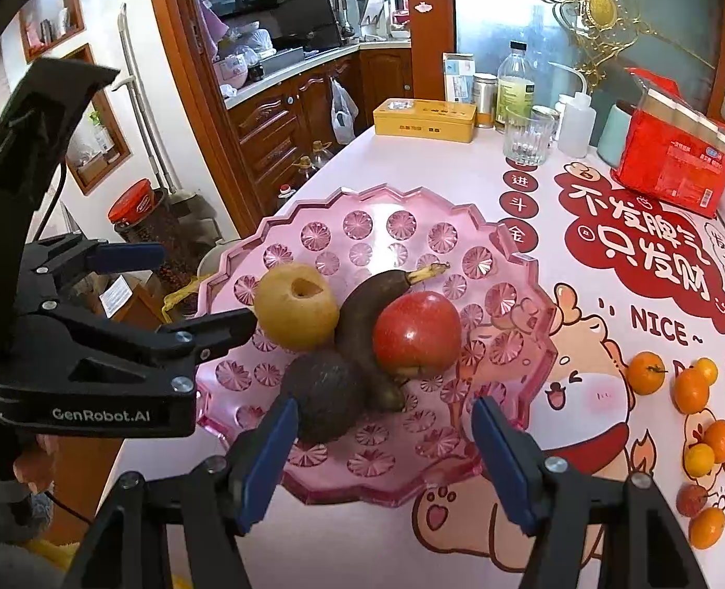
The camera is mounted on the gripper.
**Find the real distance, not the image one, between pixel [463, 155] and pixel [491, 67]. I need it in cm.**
27.3

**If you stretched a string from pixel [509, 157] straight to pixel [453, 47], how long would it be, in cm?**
30.5

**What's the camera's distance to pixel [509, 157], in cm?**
45.6

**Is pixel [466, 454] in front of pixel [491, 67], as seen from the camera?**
Yes.

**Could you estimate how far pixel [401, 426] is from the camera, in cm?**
20.2

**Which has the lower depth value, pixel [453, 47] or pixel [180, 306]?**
pixel [453, 47]

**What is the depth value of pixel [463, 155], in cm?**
47.3

